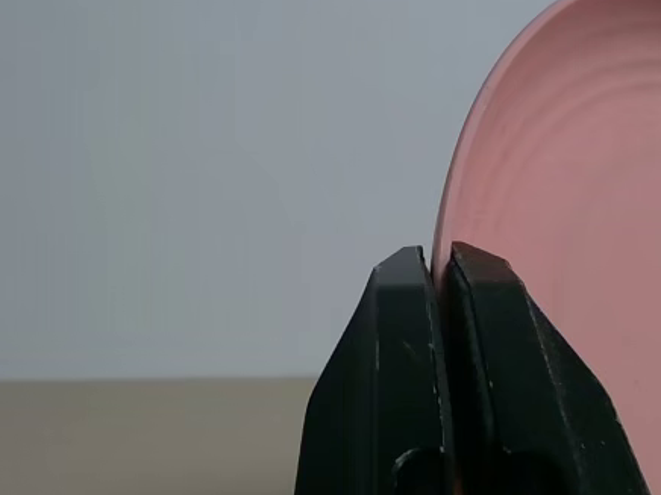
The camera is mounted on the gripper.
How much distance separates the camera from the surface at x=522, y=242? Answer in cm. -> 12.2cm
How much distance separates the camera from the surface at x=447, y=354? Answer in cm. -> 8.3cm
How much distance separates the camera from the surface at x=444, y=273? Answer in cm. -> 9.3cm
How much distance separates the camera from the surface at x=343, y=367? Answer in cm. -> 7.0cm
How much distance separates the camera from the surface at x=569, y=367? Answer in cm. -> 6.8cm
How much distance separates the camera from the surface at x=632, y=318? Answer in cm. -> 12.5cm
